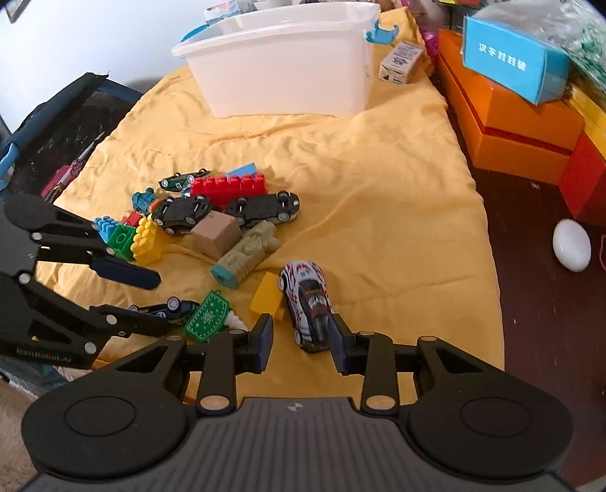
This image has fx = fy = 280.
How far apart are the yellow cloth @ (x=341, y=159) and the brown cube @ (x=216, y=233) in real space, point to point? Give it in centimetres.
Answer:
15.0 cm
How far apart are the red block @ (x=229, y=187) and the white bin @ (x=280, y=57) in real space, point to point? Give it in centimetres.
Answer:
18.4 cm
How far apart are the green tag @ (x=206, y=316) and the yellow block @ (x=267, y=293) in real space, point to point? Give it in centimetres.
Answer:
4.6 cm
